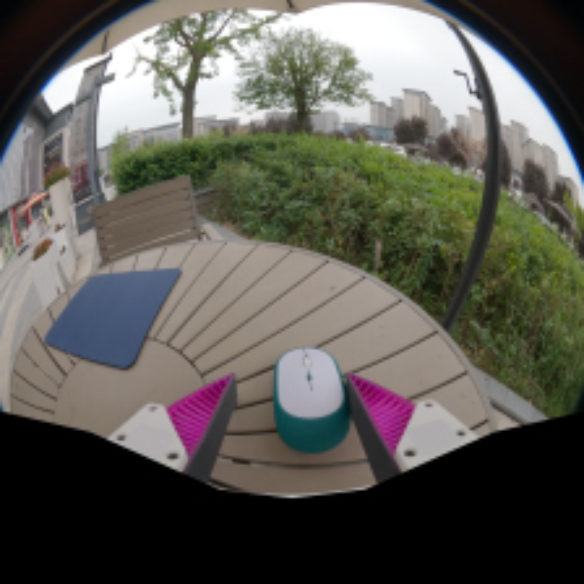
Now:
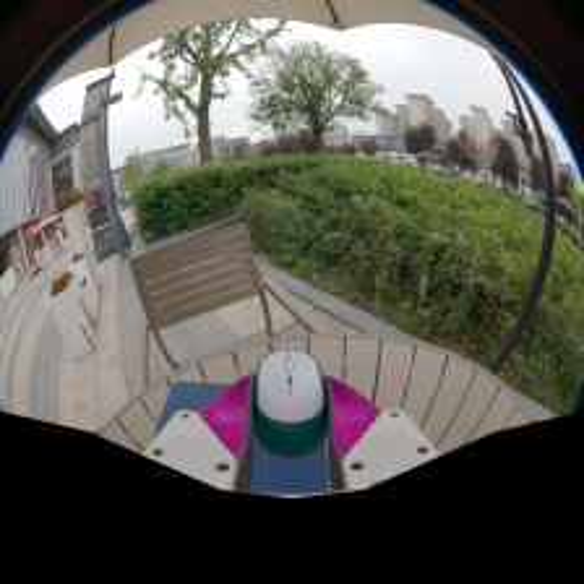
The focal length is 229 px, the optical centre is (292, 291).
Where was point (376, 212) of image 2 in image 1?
[336, 181]
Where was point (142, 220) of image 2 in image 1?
[120, 191]
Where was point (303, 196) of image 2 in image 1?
[272, 169]
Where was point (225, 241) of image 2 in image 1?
[171, 190]
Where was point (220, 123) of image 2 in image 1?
[205, 102]
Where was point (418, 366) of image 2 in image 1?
[287, 263]
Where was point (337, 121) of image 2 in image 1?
[325, 106]
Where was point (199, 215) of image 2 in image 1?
hidden
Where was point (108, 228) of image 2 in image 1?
[90, 201]
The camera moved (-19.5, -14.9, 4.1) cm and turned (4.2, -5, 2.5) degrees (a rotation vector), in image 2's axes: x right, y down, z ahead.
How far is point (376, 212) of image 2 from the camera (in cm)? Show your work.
Match in image 1: (336, 181)
Lens distortion: too large to triangulate
Estimated depth ≈ 159.8 cm
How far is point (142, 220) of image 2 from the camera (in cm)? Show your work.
Match in image 1: (120, 191)
Lens distortion: too large to triangulate
Estimated depth ≈ 243.1 cm
